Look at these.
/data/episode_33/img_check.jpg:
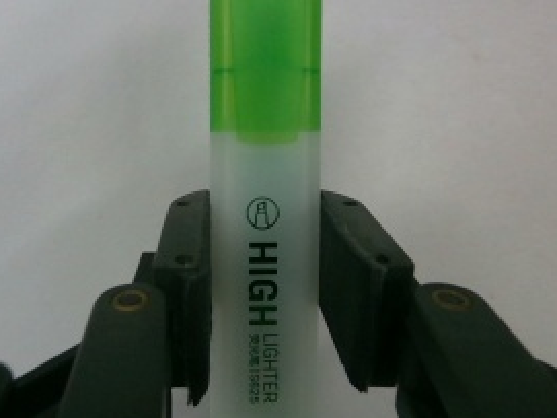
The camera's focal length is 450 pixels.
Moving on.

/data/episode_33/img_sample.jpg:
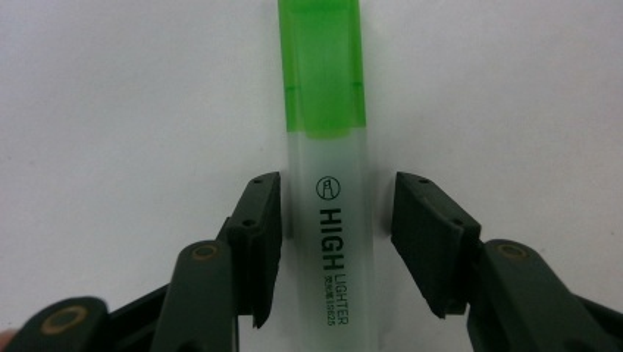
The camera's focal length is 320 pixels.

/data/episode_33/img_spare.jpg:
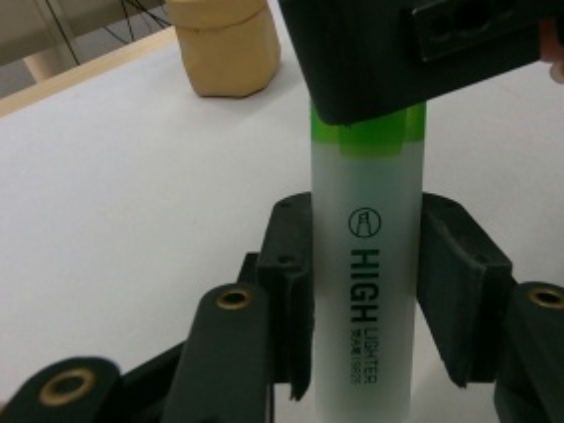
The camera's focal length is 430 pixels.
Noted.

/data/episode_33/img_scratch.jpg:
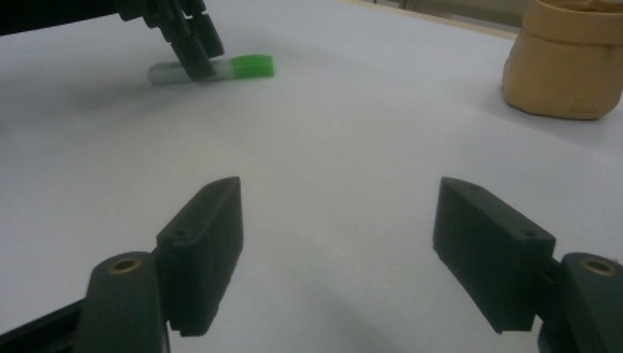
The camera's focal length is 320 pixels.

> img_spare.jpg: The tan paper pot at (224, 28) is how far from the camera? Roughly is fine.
30 centimetres
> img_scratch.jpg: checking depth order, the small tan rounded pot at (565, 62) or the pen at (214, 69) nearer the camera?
The small tan rounded pot
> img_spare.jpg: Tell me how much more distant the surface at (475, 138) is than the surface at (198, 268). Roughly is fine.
4 centimetres
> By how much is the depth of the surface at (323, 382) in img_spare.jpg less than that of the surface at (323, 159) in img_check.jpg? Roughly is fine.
6 centimetres
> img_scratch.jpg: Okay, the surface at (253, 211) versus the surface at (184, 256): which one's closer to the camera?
The surface at (184, 256)
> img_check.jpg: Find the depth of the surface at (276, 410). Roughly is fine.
9 centimetres
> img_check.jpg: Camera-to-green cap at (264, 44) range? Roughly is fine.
8 centimetres
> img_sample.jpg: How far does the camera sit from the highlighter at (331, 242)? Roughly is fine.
9 centimetres
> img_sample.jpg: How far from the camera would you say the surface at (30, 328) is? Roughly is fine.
5 centimetres
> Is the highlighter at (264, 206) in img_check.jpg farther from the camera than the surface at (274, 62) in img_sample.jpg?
No
